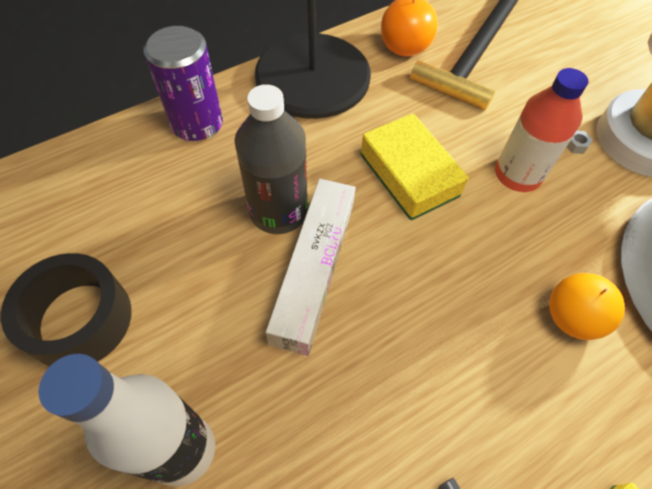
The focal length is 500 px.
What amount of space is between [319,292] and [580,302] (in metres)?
0.244

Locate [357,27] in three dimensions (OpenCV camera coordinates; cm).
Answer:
(4.7, -32.4, 73.7)

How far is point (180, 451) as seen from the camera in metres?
0.345

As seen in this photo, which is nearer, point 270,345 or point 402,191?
point 270,345

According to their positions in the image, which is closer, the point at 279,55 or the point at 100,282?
the point at 100,282

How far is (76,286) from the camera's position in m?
0.517

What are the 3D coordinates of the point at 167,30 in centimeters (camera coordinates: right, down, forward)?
(-17.3, -23.4, 54.0)

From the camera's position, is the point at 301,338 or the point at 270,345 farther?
the point at 270,345

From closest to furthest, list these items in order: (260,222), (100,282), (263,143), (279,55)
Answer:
1. (263,143)
2. (100,282)
3. (260,222)
4. (279,55)

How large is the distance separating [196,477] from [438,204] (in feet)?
1.221

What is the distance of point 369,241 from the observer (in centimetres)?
55.3

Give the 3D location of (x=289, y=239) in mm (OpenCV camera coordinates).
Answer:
(-41, -6, 553)

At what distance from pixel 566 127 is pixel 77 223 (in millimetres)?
536

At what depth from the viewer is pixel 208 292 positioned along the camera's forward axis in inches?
20.45

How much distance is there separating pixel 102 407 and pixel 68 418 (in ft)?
0.051

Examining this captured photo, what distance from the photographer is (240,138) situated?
455 millimetres

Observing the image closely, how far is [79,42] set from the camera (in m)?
1.608

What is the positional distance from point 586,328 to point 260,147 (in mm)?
345

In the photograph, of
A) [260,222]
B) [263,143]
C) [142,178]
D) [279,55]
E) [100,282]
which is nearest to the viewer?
[263,143]

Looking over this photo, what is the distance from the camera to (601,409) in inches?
18.37

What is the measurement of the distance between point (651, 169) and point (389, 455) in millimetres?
458

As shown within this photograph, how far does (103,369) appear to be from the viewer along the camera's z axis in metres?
0.250

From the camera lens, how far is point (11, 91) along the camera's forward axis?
58.80 inches
